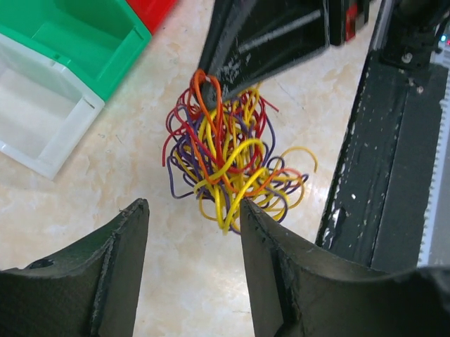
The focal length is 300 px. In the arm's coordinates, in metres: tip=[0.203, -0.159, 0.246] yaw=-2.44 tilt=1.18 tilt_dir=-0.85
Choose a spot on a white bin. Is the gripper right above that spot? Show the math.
White bin: pixel (9, 95)
Spot straight below the gripper: (202, 243)
Error right in the picture ≈ -0.270 m
Error up in the picture ≈ 0.201 m
Picture right, in the arm's axes = (cos(yaw), sin(yaw)) = (cos(-2.44), sin(-2.44)) = (-0.764, -0.645)
Picture up, in the arm's axes = (-sin(yaw), cos(yaw)) = (0.645, -0.764)
Move = error right × picture right + error up × picture up = -0.270 × (-0.764, -0.645) + 0.201 × (0.645, -0.764) = (0.336, 0.021) m
New position = tip + move = (0.203, -0.159) + (0.336, 0.021) = (0.539, -0.138) m
Distance to move = √(0.336² + 0.021²) = 0.337 m
Lined up (within 0.02 m)? 0.337 ≥ 0.02, so no
